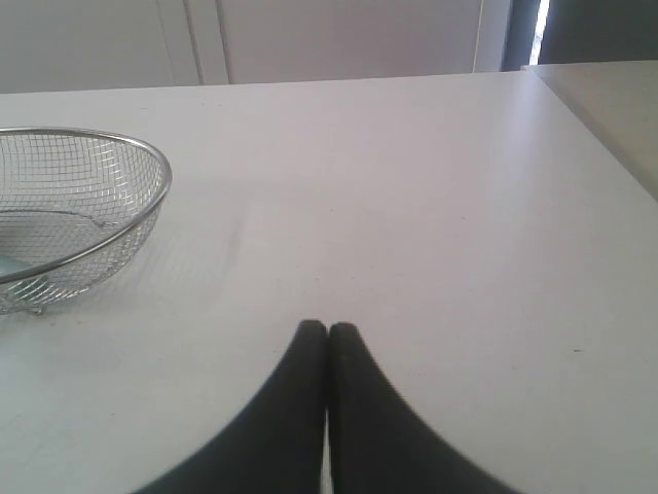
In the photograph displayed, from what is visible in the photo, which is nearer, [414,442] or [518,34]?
[414,442]

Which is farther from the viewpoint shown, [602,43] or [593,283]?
[602,43]

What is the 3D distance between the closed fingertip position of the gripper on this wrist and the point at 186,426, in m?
0.182

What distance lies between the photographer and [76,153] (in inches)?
17.24

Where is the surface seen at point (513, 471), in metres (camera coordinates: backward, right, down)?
(-0.240, 0.087, 0.116)

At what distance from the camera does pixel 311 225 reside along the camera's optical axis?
0.405m

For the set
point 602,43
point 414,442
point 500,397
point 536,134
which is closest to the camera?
point 414,442

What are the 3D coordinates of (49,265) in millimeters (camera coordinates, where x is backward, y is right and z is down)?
(-290, -157, 23)

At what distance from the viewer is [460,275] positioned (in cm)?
34.9

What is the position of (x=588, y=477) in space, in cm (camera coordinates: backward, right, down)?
(-23.5, 12.0, 11.6)

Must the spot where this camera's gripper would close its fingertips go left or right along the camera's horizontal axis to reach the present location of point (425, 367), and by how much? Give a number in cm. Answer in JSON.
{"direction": "right", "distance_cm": 5.6}

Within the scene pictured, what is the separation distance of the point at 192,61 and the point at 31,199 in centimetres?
53.2

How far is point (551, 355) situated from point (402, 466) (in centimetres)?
26.0

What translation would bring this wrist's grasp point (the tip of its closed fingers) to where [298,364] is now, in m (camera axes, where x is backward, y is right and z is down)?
(0.027, -0.005, -0.006)

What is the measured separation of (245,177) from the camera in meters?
0.472

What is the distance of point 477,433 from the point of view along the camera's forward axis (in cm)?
25.6

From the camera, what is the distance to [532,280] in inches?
13.42

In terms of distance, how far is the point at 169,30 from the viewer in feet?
2.876

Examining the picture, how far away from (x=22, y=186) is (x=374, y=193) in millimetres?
312

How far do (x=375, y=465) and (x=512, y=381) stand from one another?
9.52 inches

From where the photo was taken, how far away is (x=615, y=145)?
0.493 m

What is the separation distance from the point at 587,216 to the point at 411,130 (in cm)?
20.1

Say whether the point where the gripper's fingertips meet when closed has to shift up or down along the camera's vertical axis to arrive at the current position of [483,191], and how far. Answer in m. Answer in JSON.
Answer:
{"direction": "up", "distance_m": 0.060}

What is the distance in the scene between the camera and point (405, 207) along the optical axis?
16.51 inches

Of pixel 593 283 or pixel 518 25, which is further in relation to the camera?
pixel 518 25

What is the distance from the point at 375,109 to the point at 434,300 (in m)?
0.305

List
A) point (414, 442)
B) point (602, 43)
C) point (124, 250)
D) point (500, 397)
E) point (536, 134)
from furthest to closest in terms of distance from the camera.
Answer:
point (602, 43) → point (536, 134) → point (124, 250) → point (500, 397) → point (414, 442)
